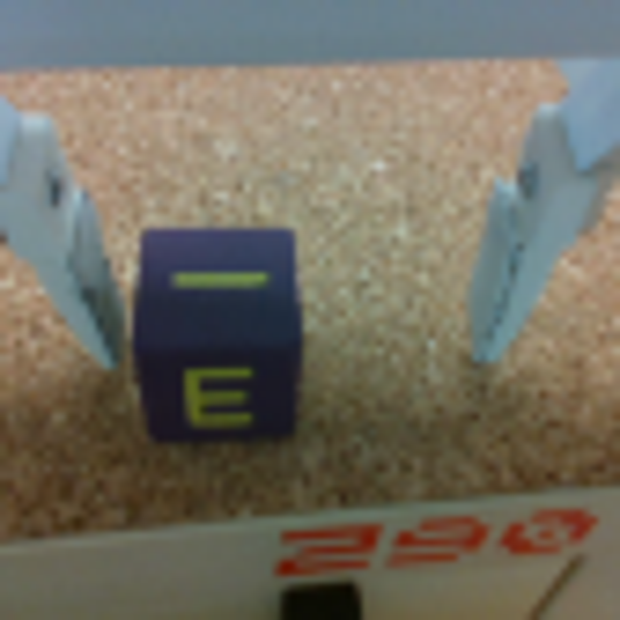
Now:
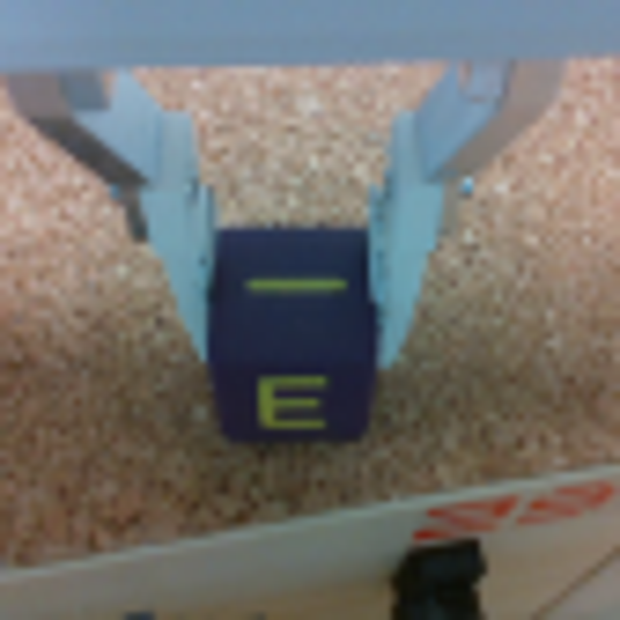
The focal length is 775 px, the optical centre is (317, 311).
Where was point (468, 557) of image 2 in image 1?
[346, 602]
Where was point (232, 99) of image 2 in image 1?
[151, 140]
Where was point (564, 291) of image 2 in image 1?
[449, 328]
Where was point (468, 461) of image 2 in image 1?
[327, 482]
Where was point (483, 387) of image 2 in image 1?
[354, 412]
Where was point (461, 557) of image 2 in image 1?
[339, 601]
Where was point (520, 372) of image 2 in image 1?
[393, 400]
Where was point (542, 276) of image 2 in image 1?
[430, 312]
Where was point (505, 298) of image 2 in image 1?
[389, 330]
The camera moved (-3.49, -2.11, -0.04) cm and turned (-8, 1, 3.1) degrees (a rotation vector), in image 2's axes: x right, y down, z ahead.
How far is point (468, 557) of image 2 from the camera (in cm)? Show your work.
In image 1: (346, 602)
Lens distortion: small
Corrected for the turn = (346, 602) rotated by (8, -1, -3.1) degrees = (344, 482)
Disparity in x = 344 - 468 = -124 px
Pixels from centre = 344 - 317 = 27 px
Depth = (focal length * move right - pixels from centre * move ahead) / disparity = (775 * (-3.49) - 27 * (-0.04)) / (-124) = (-2704.75 - (-1.08)) / (-124) = -2703.67 / (-124) = 21.8 cm
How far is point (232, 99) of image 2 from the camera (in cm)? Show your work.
In image 1: (151, 140)
Lens distortion: small
Corrected for the turn = (151, 140) rotated by (8, -1, -3.1) degrees = (117, 31)
Disparity in x = 117 - 232 = -115 px
Pixels from centre = 117 - 317 = -200 px
Depth = (focal length * move right - pixels from centre * move ahead) / disparity = (775 * (-3.49) - (-200) * (-0.04)) / (-115) = (-2704.75 - 8) / (-115) = -2712.75 / (-115) = 23.6 cm
